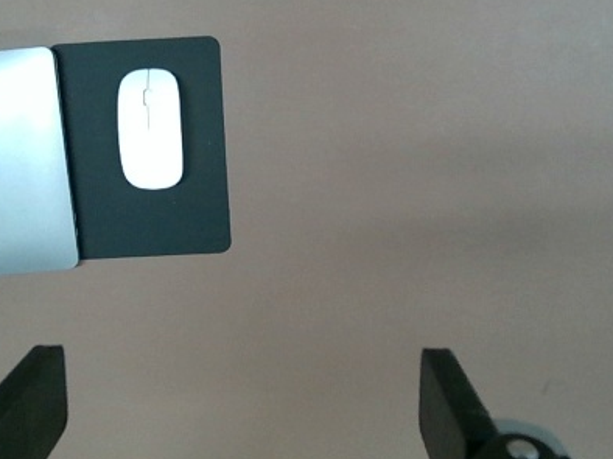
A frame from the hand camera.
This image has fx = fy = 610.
[request] To point directly at the mouse, which way does the arm need to shift in the wrist camera view, upward or downward?
[reply] up
[request] Quick one: depth of the mouse? (Unit: centimeters) Digits only.
[reply] 56.9
[request] What lateral offset do the fingertips have to make up to be aligned with the mouse? (Unit: centimeters)
[reply] left: 11.0
